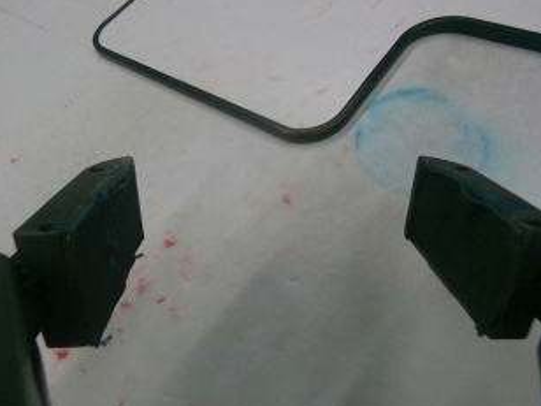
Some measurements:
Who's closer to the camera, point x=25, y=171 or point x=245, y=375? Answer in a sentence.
Between point x=25, y=171 and point x=245, y=375, the one closer to the camera is point x=245, y=375.
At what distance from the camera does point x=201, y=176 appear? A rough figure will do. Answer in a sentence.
From the lens, point x=201, y=176 is about 15 cm away.
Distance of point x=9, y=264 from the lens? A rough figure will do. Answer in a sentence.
Looking through the camera, point x=9, y=264 is about 7 cm away.
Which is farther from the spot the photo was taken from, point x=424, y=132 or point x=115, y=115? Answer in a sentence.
Between point x=424, y=132 and point x=115, y=115, the one lying at greater depth is point x=115, y=115.
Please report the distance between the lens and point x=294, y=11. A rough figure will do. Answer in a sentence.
Relative to the camera, point x=294, y=11 sits at a depth of 18 cm.
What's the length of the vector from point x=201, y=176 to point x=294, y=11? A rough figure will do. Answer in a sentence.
Going straight from point x=201, y=176 to point x=294, y=11 covers 10 cm.
